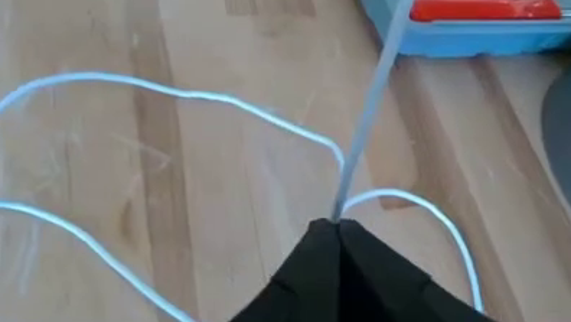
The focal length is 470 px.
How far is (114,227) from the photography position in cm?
15.7

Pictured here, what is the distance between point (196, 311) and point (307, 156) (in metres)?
0.073

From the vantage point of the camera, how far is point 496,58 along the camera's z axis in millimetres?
240

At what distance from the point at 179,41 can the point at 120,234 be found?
88 mm

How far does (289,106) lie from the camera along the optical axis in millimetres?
197

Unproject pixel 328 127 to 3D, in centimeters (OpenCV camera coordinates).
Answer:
(1.8, -1.4, 19.6)

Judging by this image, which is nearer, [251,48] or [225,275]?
[225,275]

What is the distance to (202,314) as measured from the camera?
0.490ft

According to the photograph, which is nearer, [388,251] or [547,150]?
[388,251]

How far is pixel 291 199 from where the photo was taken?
176 millimetres

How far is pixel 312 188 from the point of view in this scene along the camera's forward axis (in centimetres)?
18.0

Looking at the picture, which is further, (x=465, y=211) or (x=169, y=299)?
(x=465, y=211)

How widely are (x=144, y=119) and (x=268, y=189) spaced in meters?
0.054

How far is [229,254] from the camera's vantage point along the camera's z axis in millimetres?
161

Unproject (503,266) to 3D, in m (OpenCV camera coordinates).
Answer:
(0.087, 0.042, 0.183)

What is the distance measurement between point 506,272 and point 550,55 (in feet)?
0.442

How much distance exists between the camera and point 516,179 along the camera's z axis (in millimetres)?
205

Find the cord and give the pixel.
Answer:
[381, 80]
